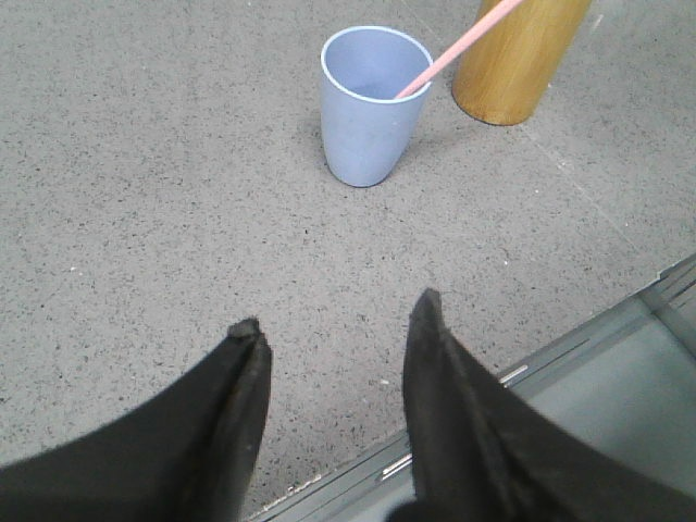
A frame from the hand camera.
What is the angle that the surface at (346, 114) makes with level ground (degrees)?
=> 83 degrees
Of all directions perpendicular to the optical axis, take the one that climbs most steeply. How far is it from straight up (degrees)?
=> 58 degrees
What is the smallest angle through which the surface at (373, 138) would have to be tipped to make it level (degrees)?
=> 82 degrees
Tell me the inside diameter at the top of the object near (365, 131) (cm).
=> 7.3 cm
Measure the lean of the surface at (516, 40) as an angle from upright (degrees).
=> 3 degrees
